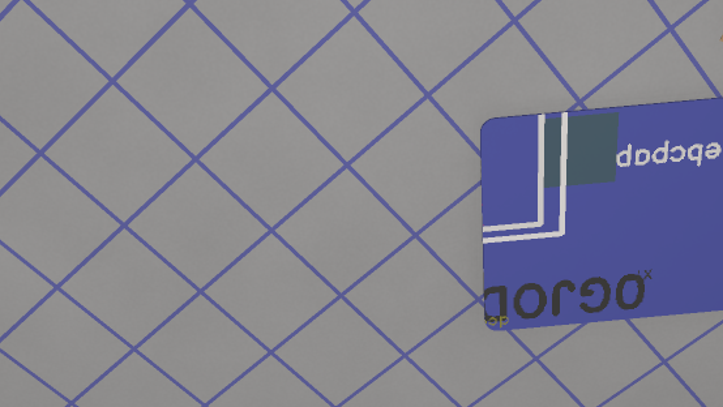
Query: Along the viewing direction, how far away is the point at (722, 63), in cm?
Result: 15.5cm.
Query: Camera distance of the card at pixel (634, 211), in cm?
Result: 16.7cm.
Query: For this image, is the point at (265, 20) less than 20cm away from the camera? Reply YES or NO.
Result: YES.
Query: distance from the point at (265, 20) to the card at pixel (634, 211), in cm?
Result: 9.3cm.
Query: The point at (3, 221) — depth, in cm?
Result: 16.4cm.
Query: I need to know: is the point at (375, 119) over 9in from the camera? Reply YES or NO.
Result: NO.
